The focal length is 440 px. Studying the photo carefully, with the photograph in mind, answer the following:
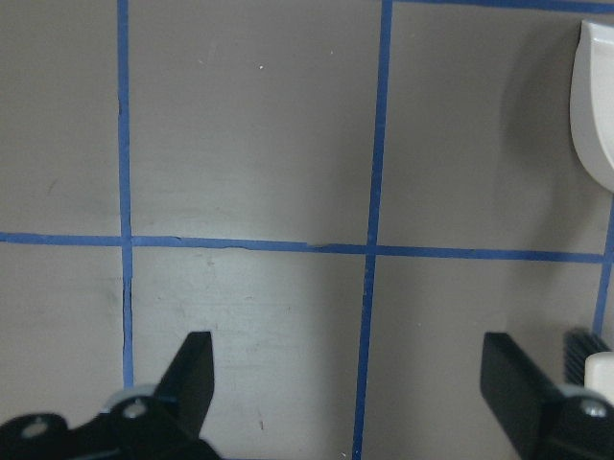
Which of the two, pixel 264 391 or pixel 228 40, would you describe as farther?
pixel 264 391

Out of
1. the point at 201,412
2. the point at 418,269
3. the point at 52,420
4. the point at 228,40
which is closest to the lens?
the point at 52,420

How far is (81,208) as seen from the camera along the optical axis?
424mm

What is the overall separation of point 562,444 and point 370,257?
343 mm

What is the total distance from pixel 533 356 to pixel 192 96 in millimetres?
425

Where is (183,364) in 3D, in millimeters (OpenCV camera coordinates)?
(-34, 36, 118)

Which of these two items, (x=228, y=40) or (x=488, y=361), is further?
(x=228, y=40)

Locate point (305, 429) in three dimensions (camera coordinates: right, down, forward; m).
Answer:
(-0.006, 0.206, 0.453)

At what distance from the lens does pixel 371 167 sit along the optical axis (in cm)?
42.7

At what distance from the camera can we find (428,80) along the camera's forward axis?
0.420m

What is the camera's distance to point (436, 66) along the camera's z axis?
418 mm

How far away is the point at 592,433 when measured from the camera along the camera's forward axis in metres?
0.093

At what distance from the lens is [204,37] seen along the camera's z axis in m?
0.410

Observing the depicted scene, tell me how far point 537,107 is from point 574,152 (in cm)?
5.8

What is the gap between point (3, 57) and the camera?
408 mm

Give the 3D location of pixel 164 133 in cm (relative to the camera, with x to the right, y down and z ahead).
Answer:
(-13.8, -9.0, 41.9)

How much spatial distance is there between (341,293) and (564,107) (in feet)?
0.921

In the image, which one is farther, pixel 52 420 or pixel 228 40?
pixel 228 40

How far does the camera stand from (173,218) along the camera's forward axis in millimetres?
427

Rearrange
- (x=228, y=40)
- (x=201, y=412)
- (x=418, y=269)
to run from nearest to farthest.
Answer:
(x=201, y=412) < (x=228, y=40) < (x=418, y=269)

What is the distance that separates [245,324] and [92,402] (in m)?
0.174

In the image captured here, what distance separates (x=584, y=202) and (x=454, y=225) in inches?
5.17

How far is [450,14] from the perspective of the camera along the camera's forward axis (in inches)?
16.28
